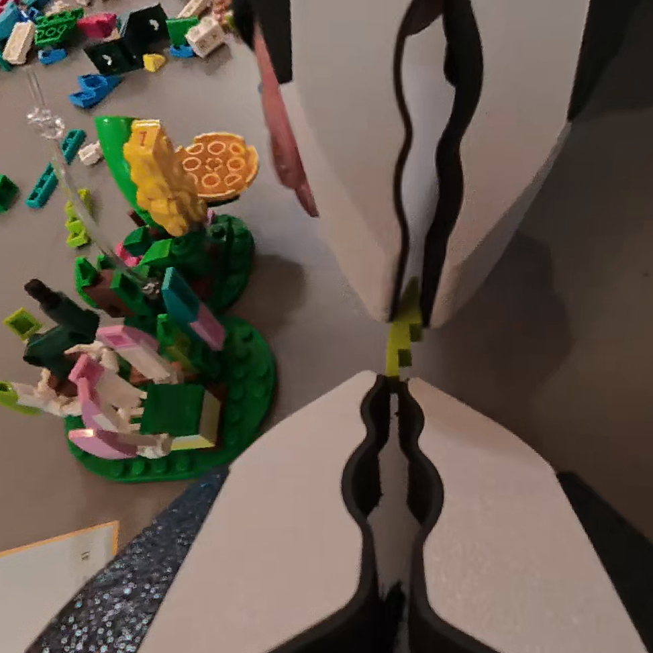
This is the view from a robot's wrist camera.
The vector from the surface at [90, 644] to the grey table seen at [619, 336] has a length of 15.5 centimetres.
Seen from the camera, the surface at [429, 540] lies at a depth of 7.5 centimetres.
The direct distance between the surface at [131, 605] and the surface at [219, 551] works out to 1.3 centimetres.
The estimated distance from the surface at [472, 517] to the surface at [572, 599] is 1.9 centimetres.
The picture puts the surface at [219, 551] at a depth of 7.7 centimetres.
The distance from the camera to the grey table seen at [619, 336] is 15.7 centimetres.
